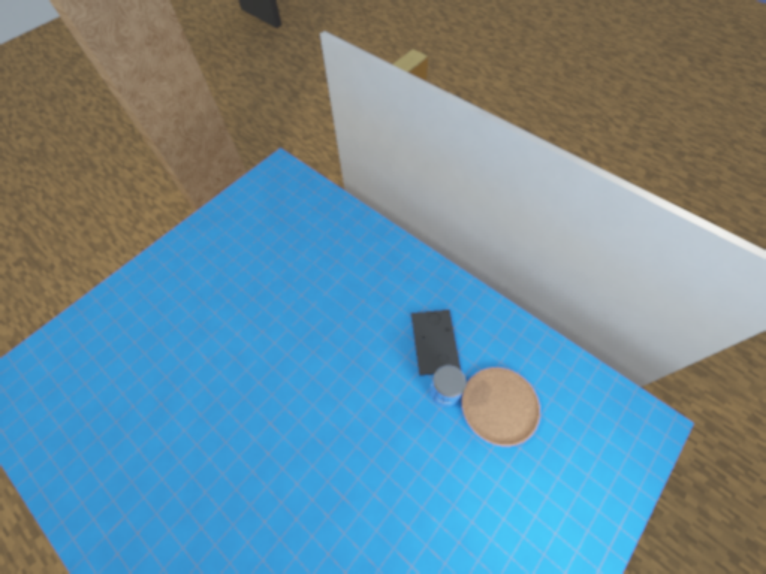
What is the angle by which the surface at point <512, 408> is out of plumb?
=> 90 deg.
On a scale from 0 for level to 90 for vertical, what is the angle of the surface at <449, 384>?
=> 0 deg.
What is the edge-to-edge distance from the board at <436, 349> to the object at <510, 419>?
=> 3.1 cm.
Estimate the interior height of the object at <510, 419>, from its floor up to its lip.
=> 1.6 cm.
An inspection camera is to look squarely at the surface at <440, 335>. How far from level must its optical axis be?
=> 89 deg.
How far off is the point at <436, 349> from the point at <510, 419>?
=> 24.5 cm.
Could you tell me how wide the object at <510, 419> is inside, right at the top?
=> 17.7 cm.
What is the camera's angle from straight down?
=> 28 deg.
